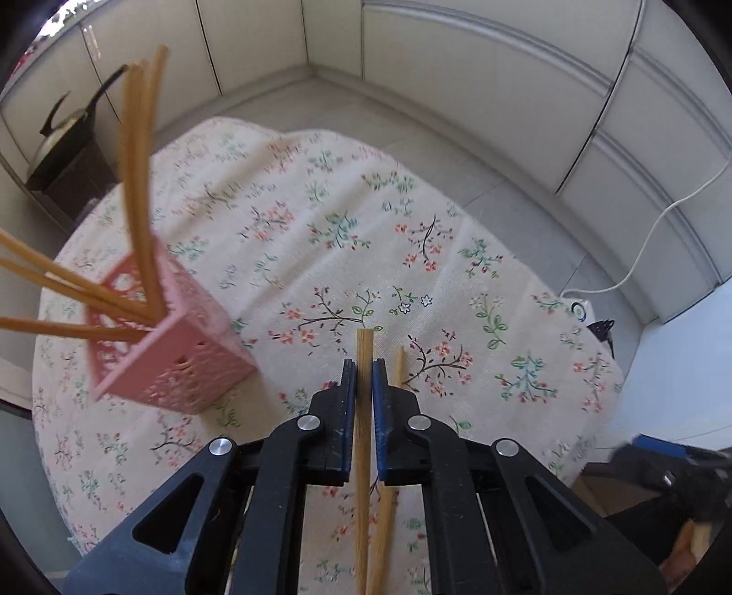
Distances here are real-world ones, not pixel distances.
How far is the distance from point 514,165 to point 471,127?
15.0 centimetres

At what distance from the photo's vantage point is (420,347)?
202 mm

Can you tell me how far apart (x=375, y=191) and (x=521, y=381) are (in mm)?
219

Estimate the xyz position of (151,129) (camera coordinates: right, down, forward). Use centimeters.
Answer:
(-11.4, -9.0, 9.6)

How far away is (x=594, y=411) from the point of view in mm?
169

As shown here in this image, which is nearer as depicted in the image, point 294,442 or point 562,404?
point 294,442

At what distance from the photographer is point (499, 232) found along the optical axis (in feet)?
1.911

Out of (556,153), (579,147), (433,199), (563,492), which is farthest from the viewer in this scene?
(556,153)

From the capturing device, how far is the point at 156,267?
5.04 inches

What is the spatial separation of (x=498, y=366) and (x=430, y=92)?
764 mm

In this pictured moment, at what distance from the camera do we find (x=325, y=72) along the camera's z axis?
2.986ft

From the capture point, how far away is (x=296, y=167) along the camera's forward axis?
29.1cm

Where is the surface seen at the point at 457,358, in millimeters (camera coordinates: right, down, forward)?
(68, 44, 199)

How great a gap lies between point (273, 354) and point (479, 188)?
65.7 cm

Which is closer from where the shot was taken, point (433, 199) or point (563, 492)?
point (563, 492)

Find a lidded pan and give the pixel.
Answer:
[64,137]

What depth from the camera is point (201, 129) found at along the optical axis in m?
0.336

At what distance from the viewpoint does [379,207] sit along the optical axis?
258 millimetres
